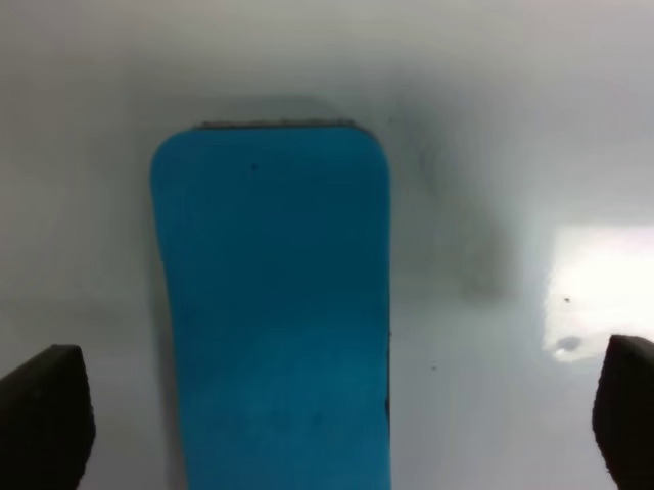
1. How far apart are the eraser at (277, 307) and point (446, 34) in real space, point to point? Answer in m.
I get 0.07 meters.
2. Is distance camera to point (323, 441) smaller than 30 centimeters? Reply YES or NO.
YES
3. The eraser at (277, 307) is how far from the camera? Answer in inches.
The eraser at (277, 307) sits about 6 inches away.
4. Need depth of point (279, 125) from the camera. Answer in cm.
Looks like 14 centimeters.
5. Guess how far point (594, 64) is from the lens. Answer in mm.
126 millimeters or so.
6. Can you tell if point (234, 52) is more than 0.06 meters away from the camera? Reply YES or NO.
YES
